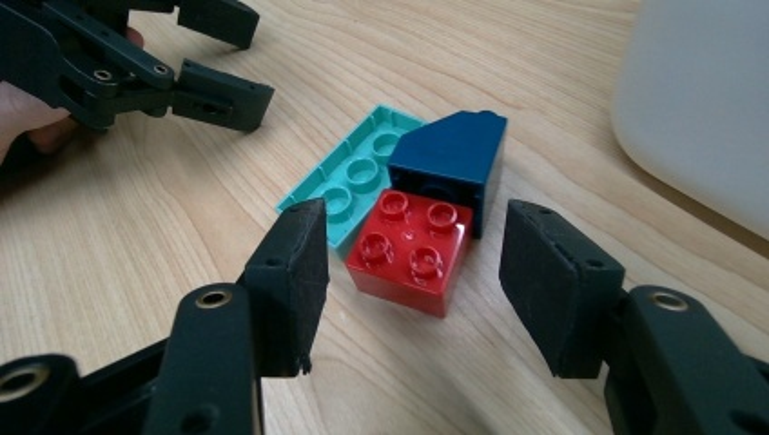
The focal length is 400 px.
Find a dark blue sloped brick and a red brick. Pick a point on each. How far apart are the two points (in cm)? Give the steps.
Dark blue sloped brick: at (450, 164), depth ≈ 12.0 cm
Red brick: at (410, 251), depth ≈ 11.9 cm
Gap in the image plane ≈ 2.9 cm
Depth gap = 12.0 - 11.9 = 0.1 cm
Straight-line distance = sqrt(gap in the image plane^2 + depth gap^2) = sqrt(2.9^2 + 0.1^2) = 2.9 cm
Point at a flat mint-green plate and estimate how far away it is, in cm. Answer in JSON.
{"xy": [350, 182], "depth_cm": 14.7}
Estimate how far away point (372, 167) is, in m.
0.15
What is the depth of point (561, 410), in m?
0.11
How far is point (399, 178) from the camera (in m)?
0.13
